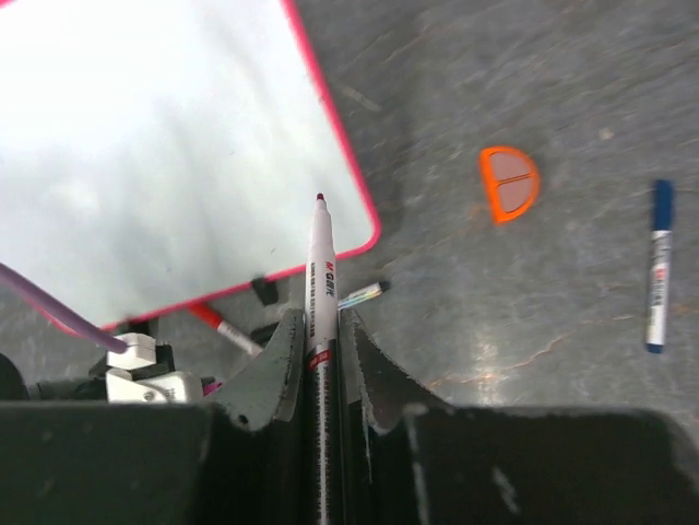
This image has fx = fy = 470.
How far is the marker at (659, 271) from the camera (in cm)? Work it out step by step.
Real size ≈ 14.0 cm
Opposite edges: (655, 352), (665, 181)
Size in the image = √((665 − 655)² + (352 − 181)²) = 171 px
Depth = focal length × real size ÷ size in the image = 470 × 14.0 ÷ 171 = 38.5 cm
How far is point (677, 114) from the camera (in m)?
0.393
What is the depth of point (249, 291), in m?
0.478
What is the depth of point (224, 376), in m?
0.478
